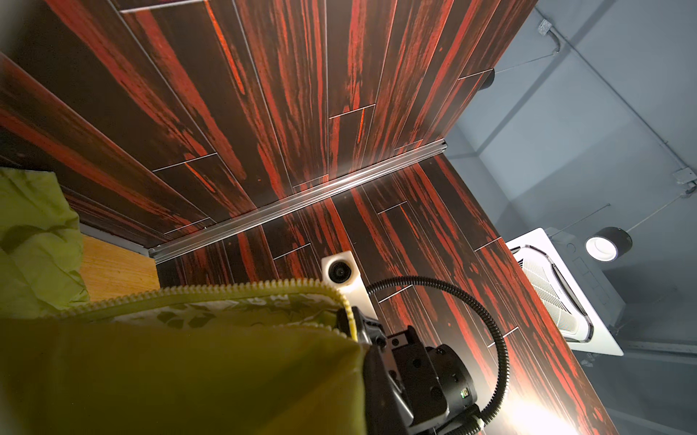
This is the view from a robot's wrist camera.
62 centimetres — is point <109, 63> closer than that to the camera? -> yep
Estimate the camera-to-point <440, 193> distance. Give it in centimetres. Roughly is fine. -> ~82 centimetres
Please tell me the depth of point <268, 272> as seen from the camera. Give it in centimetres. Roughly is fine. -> ~68 centimetres
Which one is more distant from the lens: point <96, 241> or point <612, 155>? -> point <612, 155>
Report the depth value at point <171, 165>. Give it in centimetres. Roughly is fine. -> ~44 centimetres
